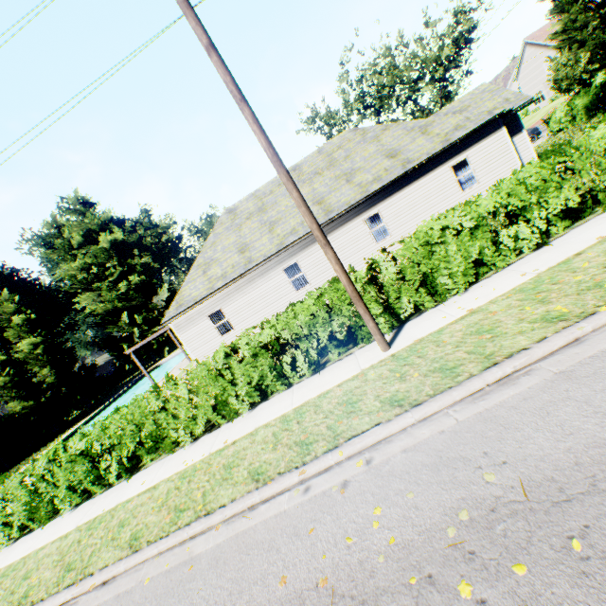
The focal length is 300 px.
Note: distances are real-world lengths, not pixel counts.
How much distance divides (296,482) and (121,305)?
141 feet

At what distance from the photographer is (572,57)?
35750 mm

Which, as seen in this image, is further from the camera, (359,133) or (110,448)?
(359,133)

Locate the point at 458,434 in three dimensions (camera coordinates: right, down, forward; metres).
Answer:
(1.96, 1.65, 3.81)

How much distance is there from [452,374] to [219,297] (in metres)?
14.1

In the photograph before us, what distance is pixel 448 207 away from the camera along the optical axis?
15.7m

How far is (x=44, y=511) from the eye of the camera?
8695 mm

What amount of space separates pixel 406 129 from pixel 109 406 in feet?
113

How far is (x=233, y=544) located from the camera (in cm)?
424

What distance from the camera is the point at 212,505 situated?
514 cm

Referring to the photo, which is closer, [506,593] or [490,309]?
[506,593]

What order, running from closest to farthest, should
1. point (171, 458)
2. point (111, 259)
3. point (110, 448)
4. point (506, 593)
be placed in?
point (506, 593)
point (171, 458)
point (110, 448)
point (111, 259)

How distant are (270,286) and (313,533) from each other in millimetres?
13677

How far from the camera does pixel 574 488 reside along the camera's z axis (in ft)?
8.65

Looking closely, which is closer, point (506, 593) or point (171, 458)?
point (506, 593)

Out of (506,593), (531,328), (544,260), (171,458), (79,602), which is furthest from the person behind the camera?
(171,458)

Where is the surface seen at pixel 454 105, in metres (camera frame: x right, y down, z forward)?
(8.43, -11.02, 16.91)

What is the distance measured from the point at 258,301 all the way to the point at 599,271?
1402 centimetres

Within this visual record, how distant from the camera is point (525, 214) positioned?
6.89m

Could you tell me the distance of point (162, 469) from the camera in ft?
25.2

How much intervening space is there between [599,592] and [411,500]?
1570 millimetres

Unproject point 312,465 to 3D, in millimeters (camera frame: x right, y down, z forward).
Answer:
(152, 2479, 4625)

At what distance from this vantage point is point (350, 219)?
627 inches
